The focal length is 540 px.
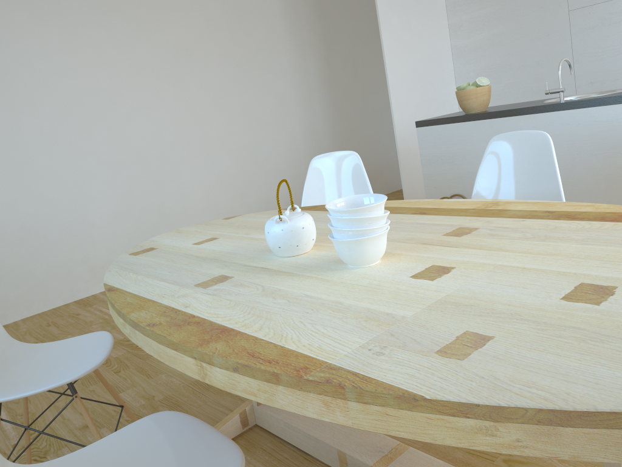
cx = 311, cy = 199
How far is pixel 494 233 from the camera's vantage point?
1388 millimetres

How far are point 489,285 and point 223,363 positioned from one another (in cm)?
52

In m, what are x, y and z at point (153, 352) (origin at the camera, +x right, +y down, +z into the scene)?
(-0.33, 0.33, 1.14)

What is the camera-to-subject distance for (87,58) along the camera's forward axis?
13.9 feet

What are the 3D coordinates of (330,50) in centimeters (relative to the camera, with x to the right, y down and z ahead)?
(21, -164, 591)

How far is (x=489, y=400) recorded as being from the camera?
0.66 metres

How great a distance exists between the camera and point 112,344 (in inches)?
70.9

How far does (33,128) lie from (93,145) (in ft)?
1.45

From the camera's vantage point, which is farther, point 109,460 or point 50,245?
point 50,245

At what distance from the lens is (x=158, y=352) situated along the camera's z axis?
112 centimetres

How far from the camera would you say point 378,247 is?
127 centimetres

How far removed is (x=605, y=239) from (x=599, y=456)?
68 cm

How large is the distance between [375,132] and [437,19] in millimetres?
1737

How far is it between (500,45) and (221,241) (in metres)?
3.77

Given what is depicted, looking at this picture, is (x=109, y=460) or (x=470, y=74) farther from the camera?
(x=470, y=74)

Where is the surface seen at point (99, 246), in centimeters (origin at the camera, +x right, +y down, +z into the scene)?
(-169, 38, 430)

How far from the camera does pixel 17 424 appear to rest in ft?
5.30

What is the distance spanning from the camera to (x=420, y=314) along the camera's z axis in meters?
0.96

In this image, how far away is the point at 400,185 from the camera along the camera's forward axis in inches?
264

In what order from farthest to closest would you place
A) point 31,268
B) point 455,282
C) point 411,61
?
point 411,61 > point 31,268 > point 455,282

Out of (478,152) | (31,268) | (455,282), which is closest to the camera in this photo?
(455,282)

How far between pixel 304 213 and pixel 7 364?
1137 millimetres

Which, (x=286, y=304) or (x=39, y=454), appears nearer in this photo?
(x=286, y=304)
